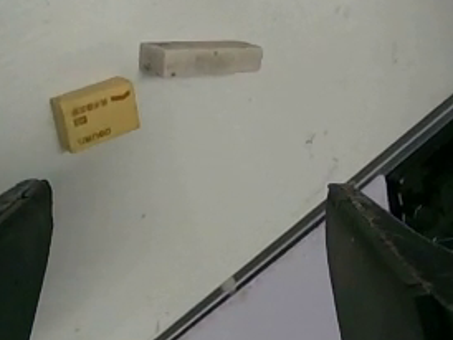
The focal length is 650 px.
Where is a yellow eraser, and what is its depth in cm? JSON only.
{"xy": [98, 113], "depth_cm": 26.3}
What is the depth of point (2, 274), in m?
0.116
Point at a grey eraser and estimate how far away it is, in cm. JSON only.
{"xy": [179, 58], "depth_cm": 27.2}
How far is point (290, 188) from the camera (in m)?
0.364
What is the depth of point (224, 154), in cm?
32.7
